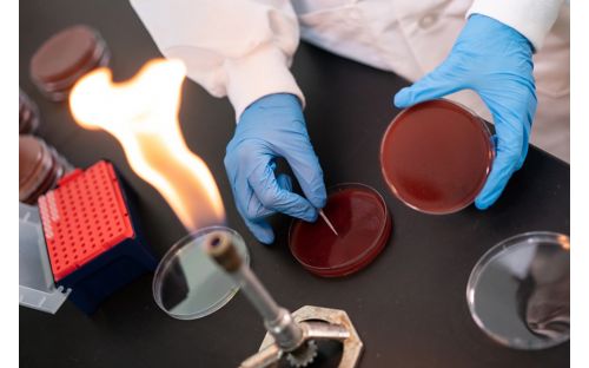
Distance of the blue nitrile glove at (496, 85) from camera < 50 in?
Answer:
Yes
Distance of the petri dish at (523, 291) from camera < 10 in?
Answer:
No
Distance of the red pipette tip box from camera < 60 in?
Answer:
Yes
Distance of the surface at (377, 197) from camera < 20 in?
Answer:
No
Distance of the surface at (419, 156) from camera < 70 in?
Answer:
Yes
Distance of the surface at (463, 52) from camera < 15 in?
Answer:
No
Has the surface at (186, 184) got more than 52 in of space between it and the camera?
Answer:
No
Straight-line distance, the petri dish at (523, 291) to the red pipette tip box at (92, 235)? [inches] Use a full sentence.
Answer:
The straight-line distance between the petri dish at (523, 291) and the red pipette tip box at (92, 235) is 15.7 in.
